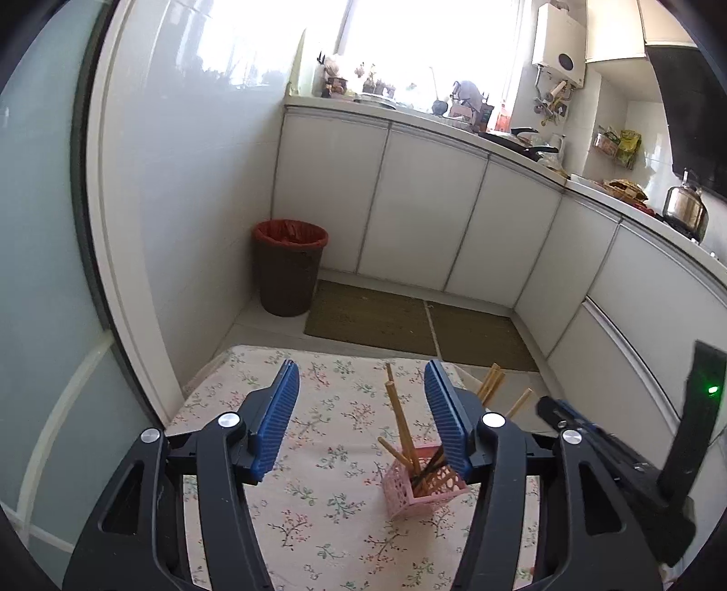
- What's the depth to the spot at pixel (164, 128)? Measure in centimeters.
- It's 32.7 cm away.
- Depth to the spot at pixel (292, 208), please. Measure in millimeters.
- That's 1079 mm.
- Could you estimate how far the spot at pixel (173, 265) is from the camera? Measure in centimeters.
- 49.8 cm or so.
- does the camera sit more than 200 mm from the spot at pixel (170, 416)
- Yes.
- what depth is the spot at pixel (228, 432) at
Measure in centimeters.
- Looks like 7.1 cm.
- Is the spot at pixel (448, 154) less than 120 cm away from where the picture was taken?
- Yes.
